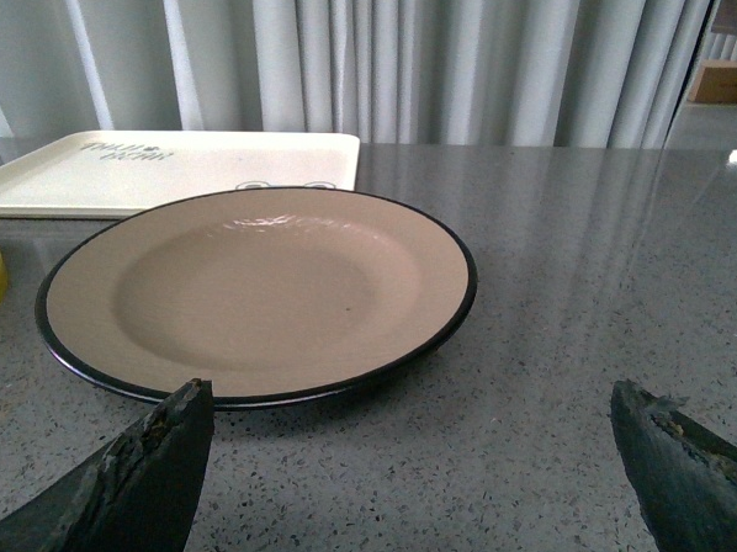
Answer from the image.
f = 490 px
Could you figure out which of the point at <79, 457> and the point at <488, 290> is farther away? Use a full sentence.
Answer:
Depth comparison of the point at <79, 457> and the point at <488, 290>: the farther is the point at <488, 290>.
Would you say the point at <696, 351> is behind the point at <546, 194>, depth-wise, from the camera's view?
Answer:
No
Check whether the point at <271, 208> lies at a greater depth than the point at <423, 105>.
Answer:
No
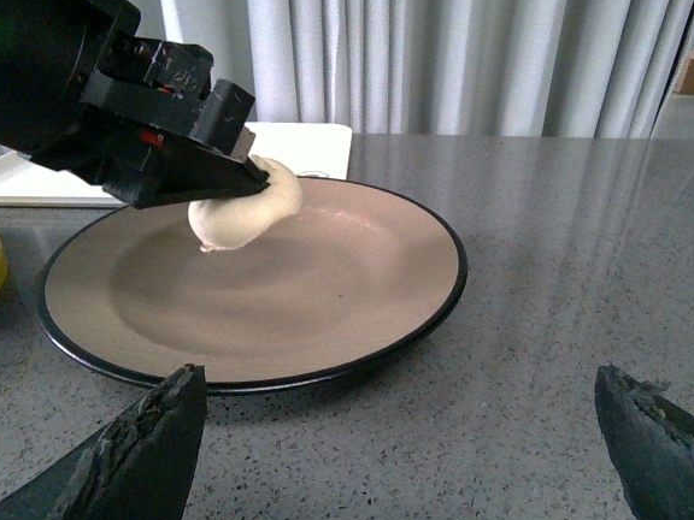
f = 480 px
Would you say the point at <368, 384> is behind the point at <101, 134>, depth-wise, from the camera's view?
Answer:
Yes
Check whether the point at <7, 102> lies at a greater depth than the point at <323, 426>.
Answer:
No
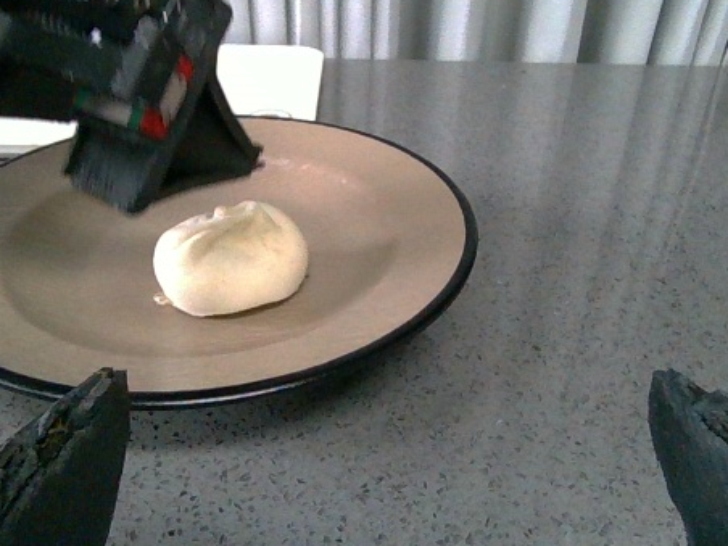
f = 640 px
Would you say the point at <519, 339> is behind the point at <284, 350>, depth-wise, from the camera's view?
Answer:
Yes
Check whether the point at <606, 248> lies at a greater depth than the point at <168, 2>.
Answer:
Yes
